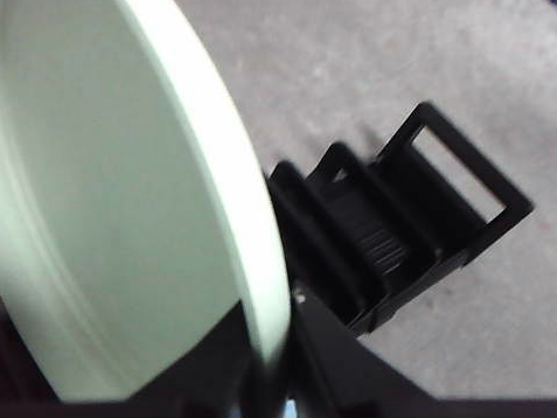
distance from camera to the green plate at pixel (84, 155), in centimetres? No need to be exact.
18 cm
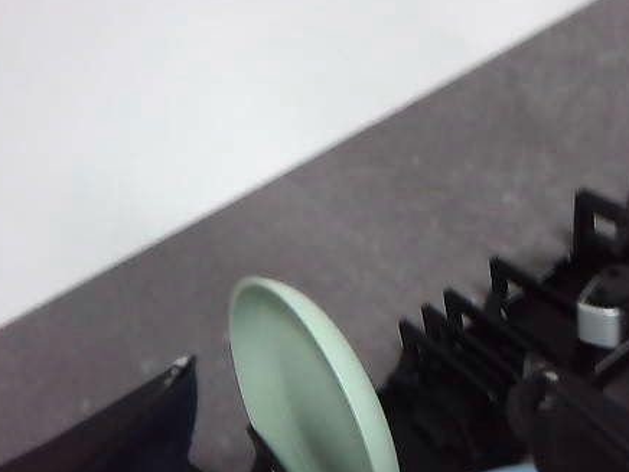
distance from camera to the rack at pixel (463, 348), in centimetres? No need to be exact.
48 cm
